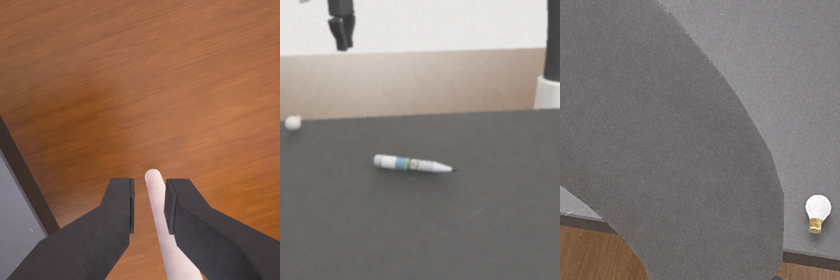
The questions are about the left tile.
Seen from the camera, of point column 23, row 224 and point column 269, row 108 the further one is point column 269, row 108.
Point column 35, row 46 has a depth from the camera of 35 in.
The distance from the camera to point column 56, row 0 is 34 in.
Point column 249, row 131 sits 43 in from the camera.
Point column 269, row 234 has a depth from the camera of 51 in.
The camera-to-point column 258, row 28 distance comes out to 38 in.
